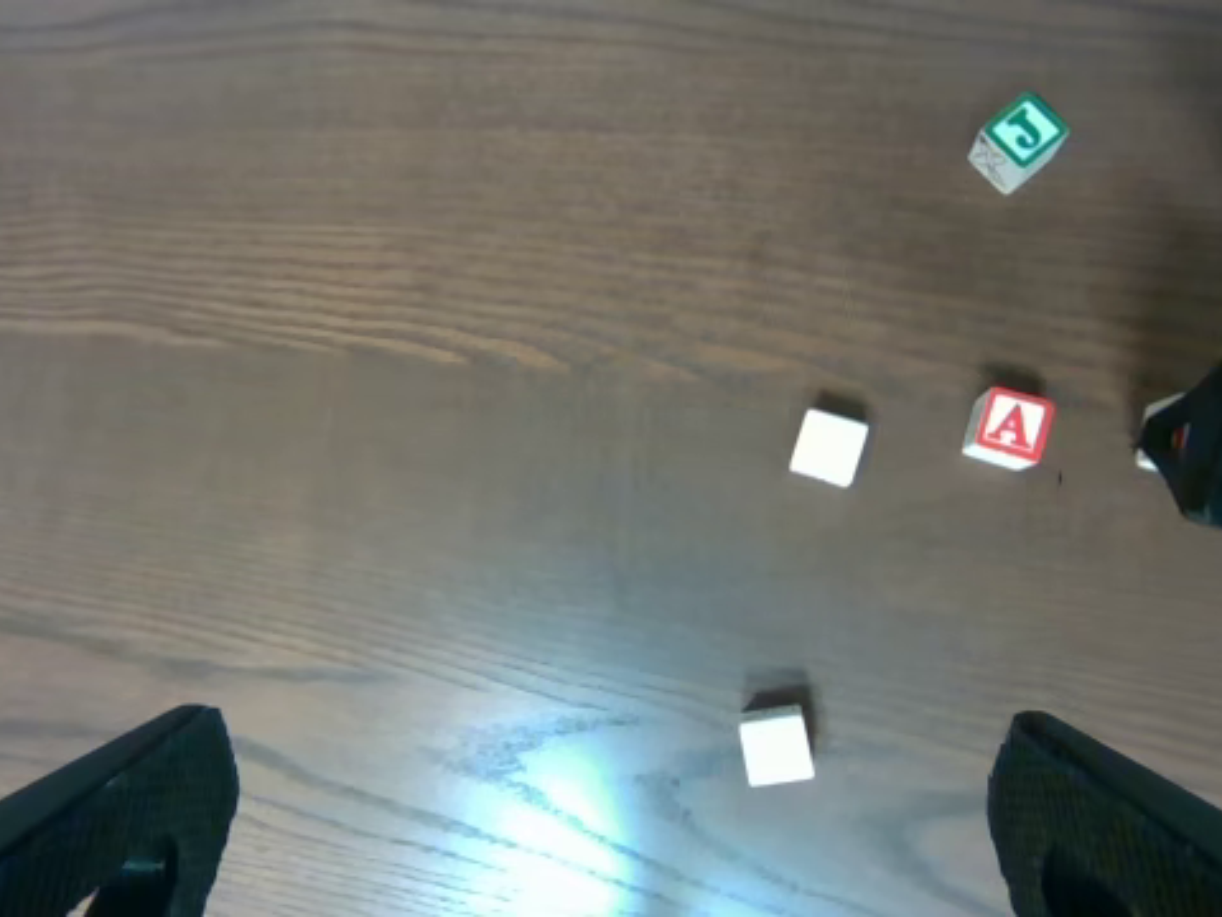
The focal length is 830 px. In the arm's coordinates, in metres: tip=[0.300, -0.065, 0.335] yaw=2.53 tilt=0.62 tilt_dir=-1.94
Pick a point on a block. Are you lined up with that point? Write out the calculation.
Block: pixel (1009, 429)
Spot straight below the gripper: (713, 615)
Offset right in the picture: about 0.140 m
Offset up in the picture: about 0.090 m
Picture right, in the arm's axes = (cos(yaw), sin(yaw)) = (cos(2.53), sin(2.53)) = (-0.819, 0.574)
Picture up, in the arm's axes = (-sin(yaw), cos(yaw)) = (-0.574, -0.819)
Move = offset right * picture right + offset up * picture up = 0.140 * (-0.819, 0.574) + 0.090 * (-0.574, -0.819) = (-0.166, 0.007) m
Target = tip + move = (0.300, -0.065) + (-0.166, 0.007) = (0.134, -0.058) m
Distance to move = sqrt((-0.166)^2 + 0.007^2) = 0.166 m
Lined up (within 0.02 m)? 0.166 >= 0.02, so no
